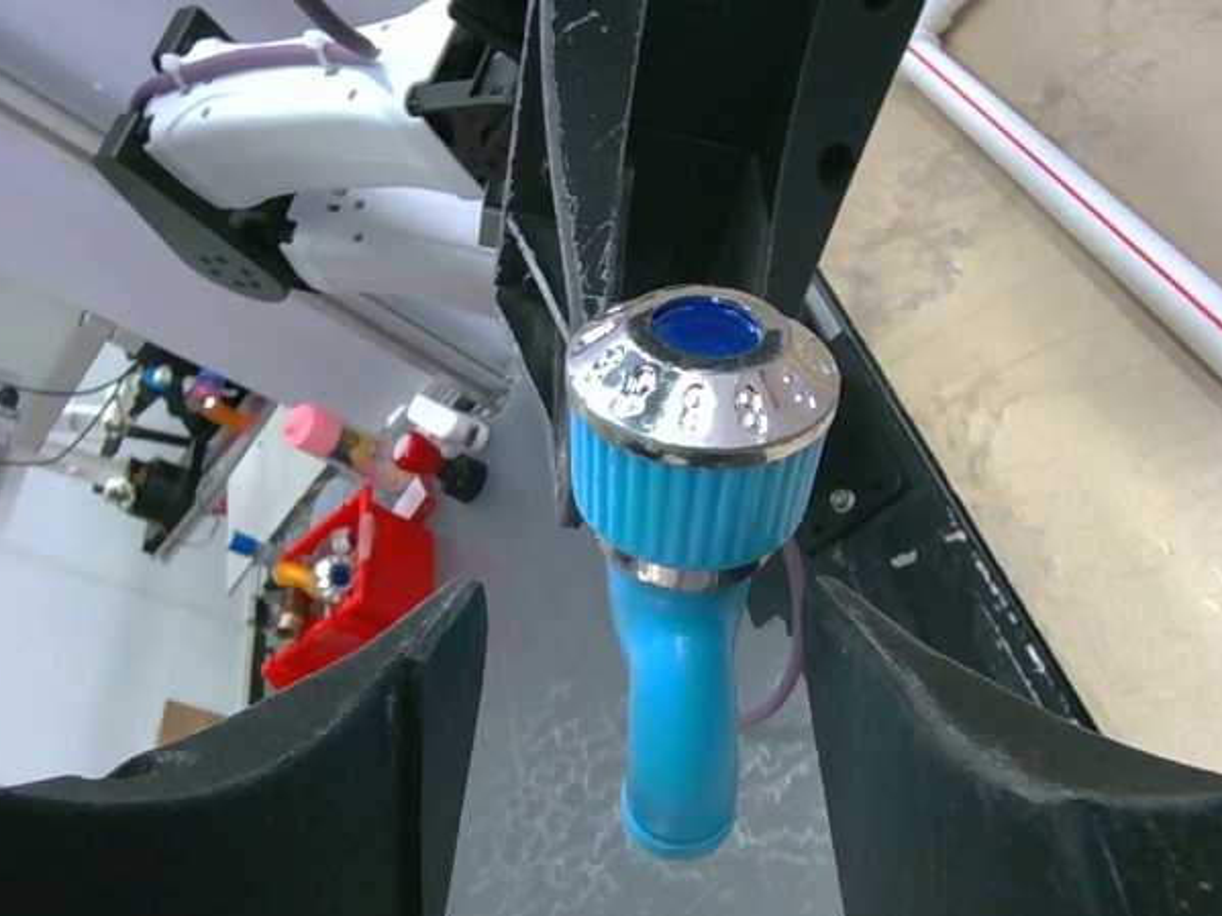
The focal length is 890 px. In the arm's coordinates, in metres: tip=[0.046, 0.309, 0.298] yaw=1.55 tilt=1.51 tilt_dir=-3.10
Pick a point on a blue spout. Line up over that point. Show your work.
Blue spout: at (676, 627)
Spot straight below the gripper: (1188, 858)
Error right in the image: about 0.010 m, after correcting for the viewing angle (in raw pixels, the point is left of the landing spot)
Error up in the image: about -0.011 m, after correcting for the viewing angle (in raw pixels, the point is above the landing spot)
Image right, in the arm's axes = (cos(yaw), sin(yaw)) = (cos(1.55), sin(1.55)) = (0.021, 1.000)
Image up, in the arm's axes = (-sin(yaw), cos(yaw)) = (-1.000, 0.021)
Move = error right * image right + error up * image up = 0.010 * (0.021, 1.000) + (-0.011) * (-1.000, 0.021) = (0.011, 0.010) m
New position = tip + move = (0.046, 0.309) + (0.011, 0.010) = (0.057, 0.319) m
Length of the move = sqrt(0.011^2 + 0.010^2) = 0.015 m
Lined up before the move (within 0.02 m)? 0.015 < 0.02, so yes
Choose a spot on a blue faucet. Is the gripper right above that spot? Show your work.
Blue faucet: at (704, 382)
Spot straight below the gripper: (1188, 858)
Error right in the image: about 0.038 m, after correcting for the viewing angle (in raw pixels, the point is left of the landing spot)
Error up in the image: about 0.006 m
Image right, in the arm's axes = (cos(yaw), sin(yaw)) = (cos(1.55), sin(1.55)) = (0.021, 1.000)
Image up, in the arm's axes = (-sin(yaw), cos(yaw)) = (-1.000, 0.021)
Move = error right * image right + error up * image up = 0.038 * (0.021, 1.000) + 0.006 * (-1.000, 0.021) = (-0.005, 0.038) m
New position = tip + move = (0.046, 0.309) + (-0.005, 0.038) = (0.041, 0.347) m
Length of the move = sqrt((-0.005)^2 + 0.038^2) = 0.038 m
Lined up (within 0.02 m)? 0.038 >= 0.02, so no
